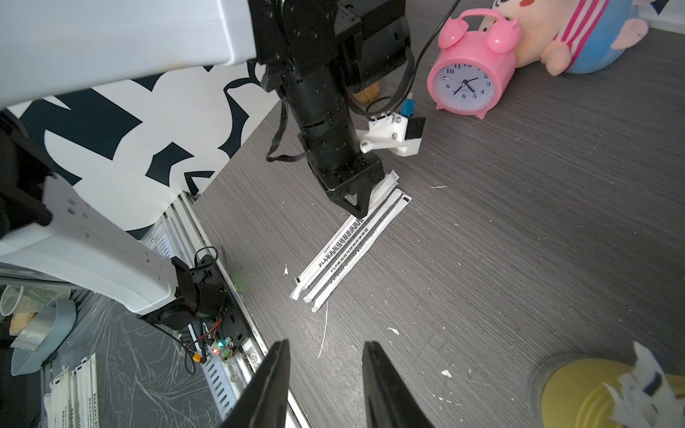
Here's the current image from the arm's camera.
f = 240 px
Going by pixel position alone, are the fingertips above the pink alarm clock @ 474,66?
no
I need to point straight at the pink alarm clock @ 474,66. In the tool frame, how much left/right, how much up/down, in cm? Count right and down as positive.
18.4, -11.1
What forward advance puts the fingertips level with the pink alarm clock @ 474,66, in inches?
11.6
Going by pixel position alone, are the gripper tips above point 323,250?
no
